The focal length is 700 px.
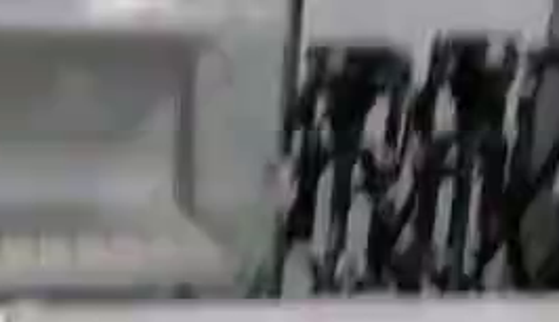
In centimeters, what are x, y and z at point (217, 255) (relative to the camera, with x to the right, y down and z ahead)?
(-9.6, 14.4, 105.7)

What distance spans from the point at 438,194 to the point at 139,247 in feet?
1.883

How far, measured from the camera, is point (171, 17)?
100.6 cm

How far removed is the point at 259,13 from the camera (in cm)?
102.8

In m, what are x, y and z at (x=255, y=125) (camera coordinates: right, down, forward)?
(-0.040, -0.051, 1.040)

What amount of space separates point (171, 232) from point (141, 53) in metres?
0.372

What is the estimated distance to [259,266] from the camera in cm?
101.3

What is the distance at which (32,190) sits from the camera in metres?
1.283

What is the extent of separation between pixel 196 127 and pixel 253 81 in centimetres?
27.8

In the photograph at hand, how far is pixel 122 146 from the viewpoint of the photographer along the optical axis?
1345 millimetres

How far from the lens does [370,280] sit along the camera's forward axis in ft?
4.003

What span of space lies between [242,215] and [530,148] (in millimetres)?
797

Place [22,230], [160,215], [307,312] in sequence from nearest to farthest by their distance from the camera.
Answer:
[307,312] < [22,230] < [160,215]

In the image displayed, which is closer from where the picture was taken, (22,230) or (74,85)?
(22,230)

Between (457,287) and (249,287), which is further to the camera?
(457,287)

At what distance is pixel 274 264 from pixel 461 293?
554 millimetres

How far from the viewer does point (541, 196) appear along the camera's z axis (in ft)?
5.416

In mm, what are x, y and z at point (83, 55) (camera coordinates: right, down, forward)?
(-372, -201, 1291)

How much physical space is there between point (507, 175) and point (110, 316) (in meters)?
1.094

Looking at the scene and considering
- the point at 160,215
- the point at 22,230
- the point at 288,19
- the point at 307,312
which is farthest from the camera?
the point at 160,215

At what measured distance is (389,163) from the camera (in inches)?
46.24

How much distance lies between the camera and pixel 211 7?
3.378 ft
